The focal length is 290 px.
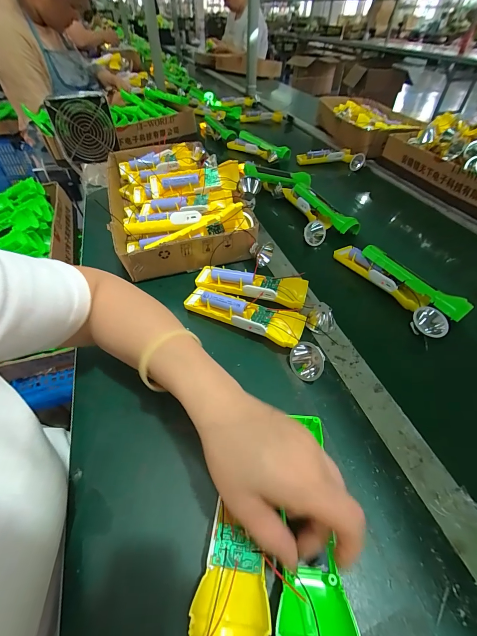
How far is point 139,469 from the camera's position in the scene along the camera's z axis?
27.4 centimetres

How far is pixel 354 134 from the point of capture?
0.853 metres

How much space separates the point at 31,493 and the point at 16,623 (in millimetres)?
70

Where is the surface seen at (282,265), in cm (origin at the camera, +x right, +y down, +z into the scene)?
(7.5, -8.9, 49.0)

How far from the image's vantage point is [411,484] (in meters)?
0.263

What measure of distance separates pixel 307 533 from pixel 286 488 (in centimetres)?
5.9

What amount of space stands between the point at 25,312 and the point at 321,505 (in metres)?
0.248

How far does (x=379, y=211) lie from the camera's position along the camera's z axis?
832 mm

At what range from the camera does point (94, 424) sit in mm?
298

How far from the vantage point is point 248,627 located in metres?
0.199

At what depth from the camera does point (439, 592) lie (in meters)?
0.215

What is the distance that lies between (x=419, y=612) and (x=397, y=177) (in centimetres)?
83.4

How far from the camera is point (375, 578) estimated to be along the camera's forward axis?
22.0 centimetres

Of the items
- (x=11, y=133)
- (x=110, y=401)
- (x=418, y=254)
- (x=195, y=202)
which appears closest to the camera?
(x=110, y=401)

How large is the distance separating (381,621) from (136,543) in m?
0.192

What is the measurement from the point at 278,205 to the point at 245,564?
0.644 metres

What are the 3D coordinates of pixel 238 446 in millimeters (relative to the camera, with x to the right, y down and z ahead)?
(0, 85, 190)

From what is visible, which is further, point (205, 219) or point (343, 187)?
point (343, 187)

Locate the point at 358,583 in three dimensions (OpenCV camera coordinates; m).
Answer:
(0.091, 0.201, 0.217)

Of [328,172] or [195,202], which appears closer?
[195,202]

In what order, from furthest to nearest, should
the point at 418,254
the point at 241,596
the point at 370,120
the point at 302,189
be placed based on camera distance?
the point at 370,120
the point at 418,254
the point at 302,189
the point at 241,596

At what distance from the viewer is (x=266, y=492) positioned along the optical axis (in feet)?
0.576
